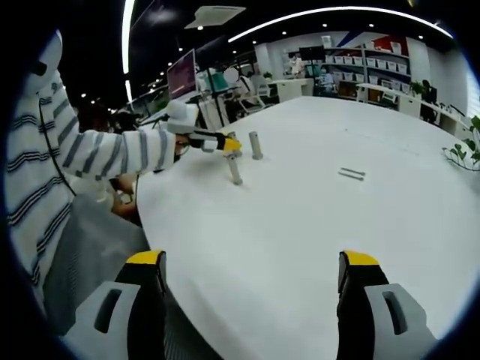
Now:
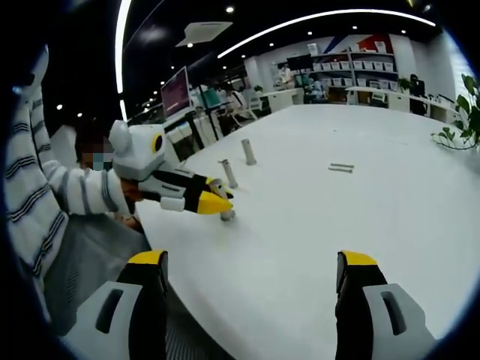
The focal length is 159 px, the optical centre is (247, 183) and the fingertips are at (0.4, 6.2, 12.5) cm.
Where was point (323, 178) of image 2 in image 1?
[332, 183]
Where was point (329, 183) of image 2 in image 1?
[338, 188]
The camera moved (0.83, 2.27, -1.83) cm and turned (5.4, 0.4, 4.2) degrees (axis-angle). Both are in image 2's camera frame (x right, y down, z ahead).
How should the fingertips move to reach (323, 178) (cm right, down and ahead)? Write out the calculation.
Match in image 1: (332, 183)
Lens distortion: small
Corrected for the turn = (332, 183) rotated by (-5.4, -0.4, -4.2) degrees = (331, 192)
Shift in y = 192 - 178 = 14 px
Pixels from centre = 192 - 183 = 9 px
Depth = (focal length * move down - pixels from centre * move ahead) / shift = (159 * 2.27 - 9 * (-1.83)) / 14 = (360.93 - (-16.47)) / 14 = 377.4 / 14 = 27.0 cm
Right of the camera ≈ 14.1 cm
Down from the camera ≈ -0.8 cm
Offset = (right, down, depth) - fingertips = (14.1, -0.8, 27.0) - (0.4, 6.2, 12.5) = (13.7, -7.0, 14.5) cm
Would the fingertips close on that exact spot? no
